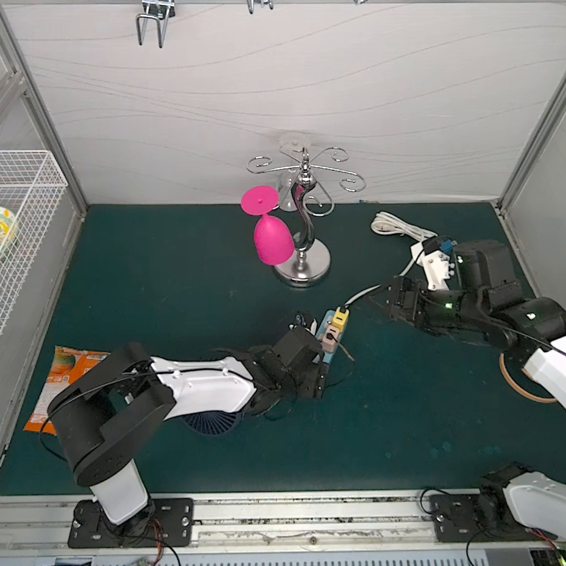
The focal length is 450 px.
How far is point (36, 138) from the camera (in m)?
1.057
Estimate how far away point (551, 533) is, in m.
0.585
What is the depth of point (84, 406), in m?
0.480
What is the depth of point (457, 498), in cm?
76.9
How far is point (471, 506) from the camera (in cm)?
76.1
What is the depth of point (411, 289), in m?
0.663
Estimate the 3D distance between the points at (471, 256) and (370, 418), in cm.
43.5
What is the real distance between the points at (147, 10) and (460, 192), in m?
0.918
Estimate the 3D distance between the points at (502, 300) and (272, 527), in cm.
53.3
